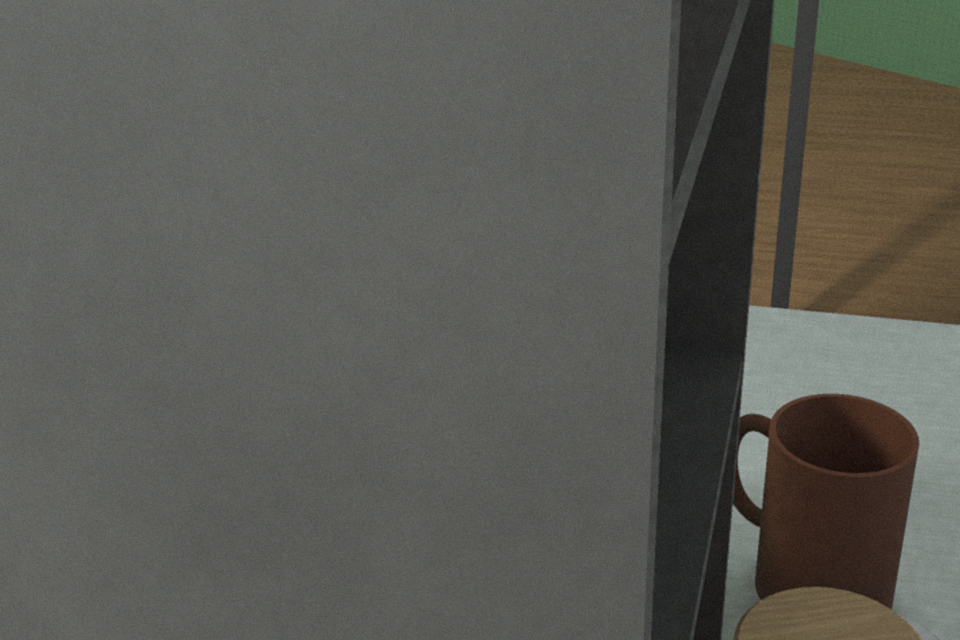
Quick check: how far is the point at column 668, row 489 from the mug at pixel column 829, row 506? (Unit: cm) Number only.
21.8
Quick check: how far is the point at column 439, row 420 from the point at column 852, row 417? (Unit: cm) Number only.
52.1
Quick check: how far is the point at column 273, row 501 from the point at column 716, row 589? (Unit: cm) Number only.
40.0
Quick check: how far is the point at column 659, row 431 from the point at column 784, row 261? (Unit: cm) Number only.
244.5
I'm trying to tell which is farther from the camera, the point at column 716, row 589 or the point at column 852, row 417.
point at column 852, row 417
